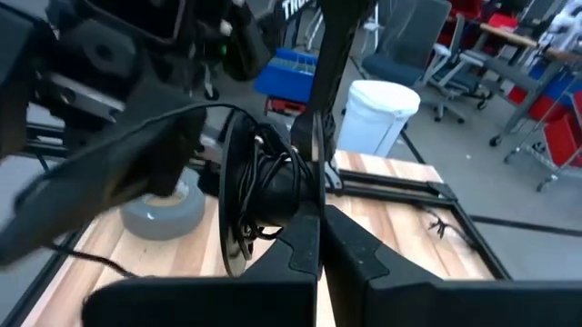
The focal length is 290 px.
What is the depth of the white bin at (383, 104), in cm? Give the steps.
Real size: about 36.3 cm
Edge pixels: (346, 111), (404, 124)
Apparent size = sqrt((404 - 346)^2 + (124 - 111)^2) = 59 px
Distance = focal length * real size / apparent size = 290 * 36.3 / 59 = 178.4 cm
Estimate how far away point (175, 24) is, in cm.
14.0
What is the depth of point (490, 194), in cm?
233.0
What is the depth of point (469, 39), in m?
3.574
